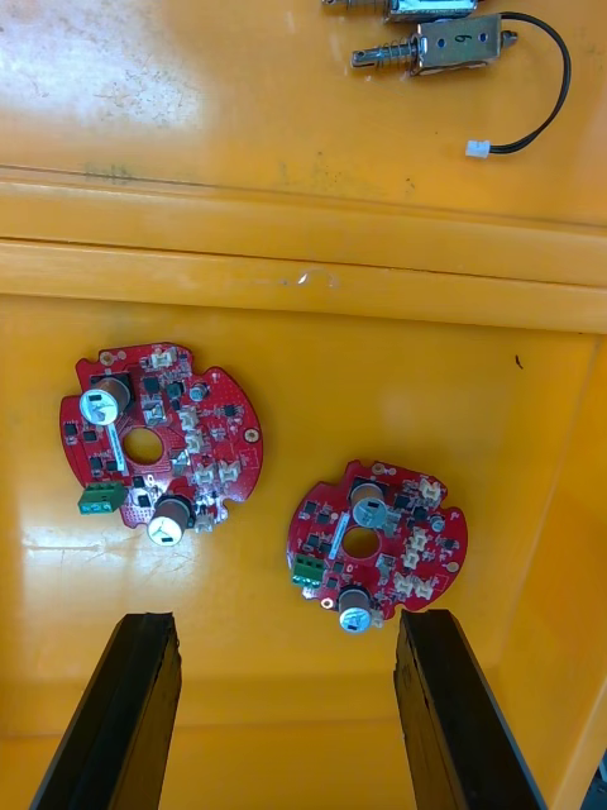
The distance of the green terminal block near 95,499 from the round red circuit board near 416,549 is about 16 centimetres.
